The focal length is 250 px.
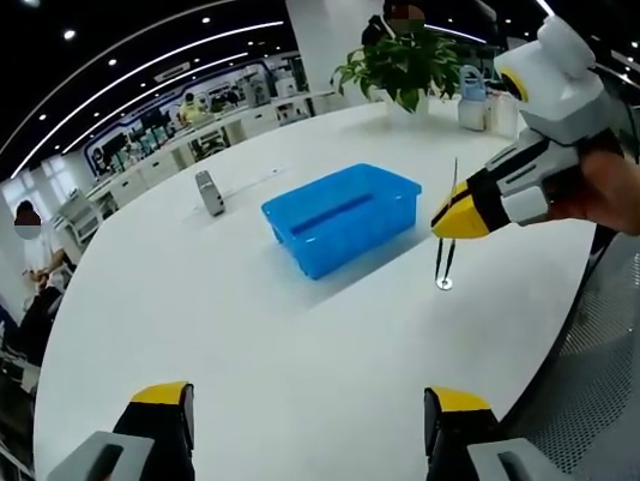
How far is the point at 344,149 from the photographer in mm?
594

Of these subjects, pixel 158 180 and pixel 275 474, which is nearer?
pixel 275 474

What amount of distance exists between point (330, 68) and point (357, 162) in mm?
2868

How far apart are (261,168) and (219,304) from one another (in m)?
0.427

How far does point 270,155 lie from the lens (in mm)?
695

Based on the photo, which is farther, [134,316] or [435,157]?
[435,157]

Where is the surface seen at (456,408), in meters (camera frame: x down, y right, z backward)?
(0.063, 0.054, -0.071)

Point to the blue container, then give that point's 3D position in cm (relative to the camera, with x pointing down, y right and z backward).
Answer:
(358, 248), at (0.9, 4.2, -27.2)

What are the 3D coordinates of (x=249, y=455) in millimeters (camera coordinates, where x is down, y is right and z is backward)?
(158, -52, -132)

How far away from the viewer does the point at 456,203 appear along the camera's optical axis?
0.178 m

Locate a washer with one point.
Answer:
[444,282]

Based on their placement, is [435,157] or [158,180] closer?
[435,157]

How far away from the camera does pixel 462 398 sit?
76 mm

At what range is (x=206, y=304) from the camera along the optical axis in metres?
0.273

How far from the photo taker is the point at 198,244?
15.35 inches

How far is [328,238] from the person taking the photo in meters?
0.241

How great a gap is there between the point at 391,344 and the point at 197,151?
4.795 meters

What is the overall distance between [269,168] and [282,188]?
0.502ft

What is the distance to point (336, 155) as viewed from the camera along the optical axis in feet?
1.866

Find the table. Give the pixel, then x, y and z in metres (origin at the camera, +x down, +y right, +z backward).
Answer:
(215,338), at (0.099, -0.108, -0.229)

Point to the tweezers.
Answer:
(450,258)
